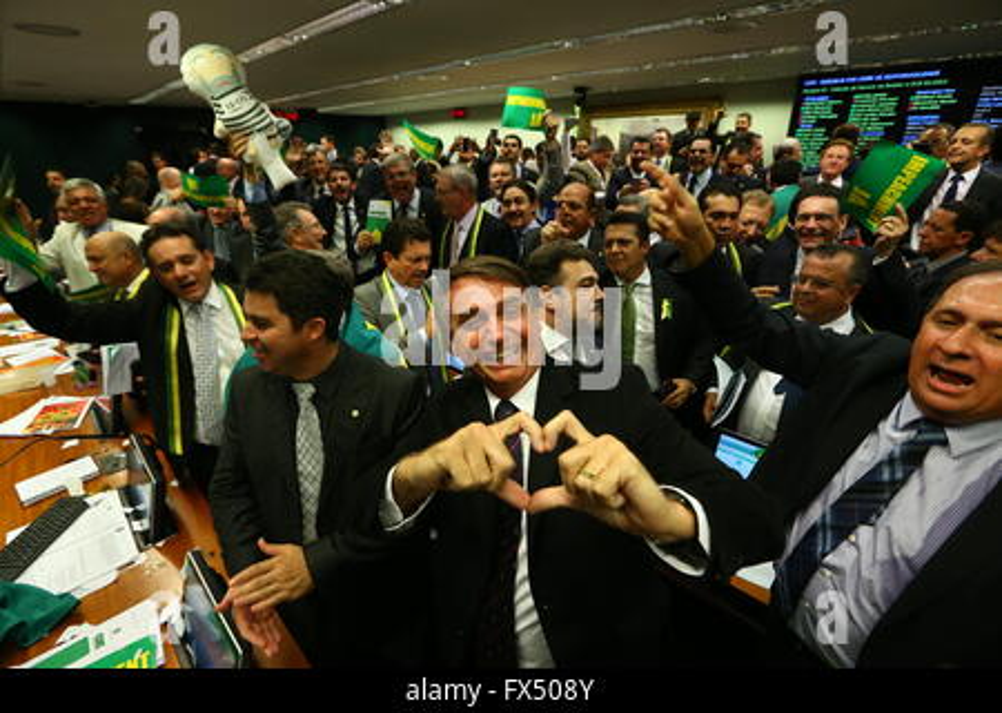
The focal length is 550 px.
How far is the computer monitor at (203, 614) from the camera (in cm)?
125.6
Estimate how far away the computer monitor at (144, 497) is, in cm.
183.7
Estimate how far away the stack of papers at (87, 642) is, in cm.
138.1
